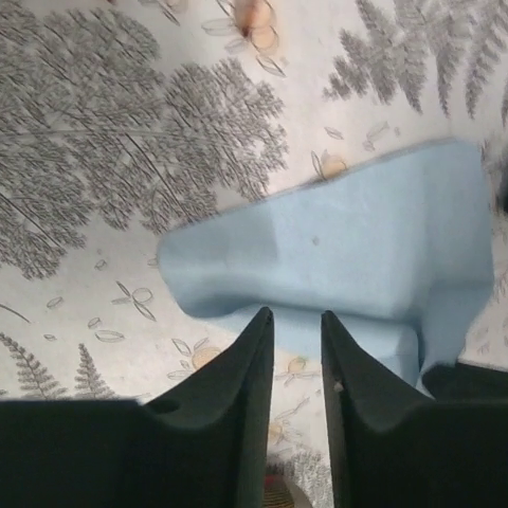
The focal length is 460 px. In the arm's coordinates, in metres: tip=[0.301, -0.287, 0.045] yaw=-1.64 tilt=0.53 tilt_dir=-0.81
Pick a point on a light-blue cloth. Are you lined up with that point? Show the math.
Light-blue cloth: pixel (363, 246)
Spot straight below the gripper: (263, 263)
Offset right in the image ≈ 0.044 m
Offset up in the image ≈ 0.000 m
Image right, in the arm's axes = (cos(yaw), sin(yaw)) = (cos(-1.64), sin(-1.64)) = (-0.069, -0.998)
Image up, in the arm's axes = (-sin(yaw), cos(yaw)) = (0.998, -0.069)
Move = offset right × image right + offset up × image up = 0.044 × (-0.069, -0.998) + 0.000 × (0.998, -0.069) = (-0.003, -0.044) m
New position = tip + move = (0.301, -0.287) + (-0.003, -0.044) = (0.298, -0.331) m
Length of the move = √((-0.003)² + (-0.044)²) = 0.044 m
Lined up (within 0.02 m)? 0.044 ≥ 0.02, so no
